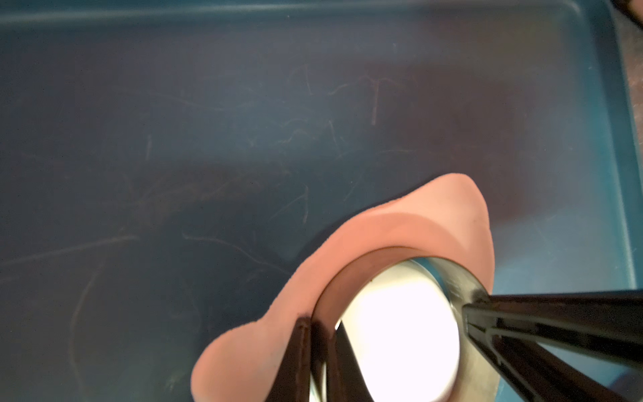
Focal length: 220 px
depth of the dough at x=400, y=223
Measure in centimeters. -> 11.1 cm
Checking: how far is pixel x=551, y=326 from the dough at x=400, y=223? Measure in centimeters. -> 6.2 cm
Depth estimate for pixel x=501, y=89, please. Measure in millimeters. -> 132 mm
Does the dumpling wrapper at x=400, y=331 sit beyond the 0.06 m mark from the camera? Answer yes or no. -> yes
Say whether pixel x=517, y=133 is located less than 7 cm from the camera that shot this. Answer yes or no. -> no
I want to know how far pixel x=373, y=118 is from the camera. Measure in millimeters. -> 108 mm
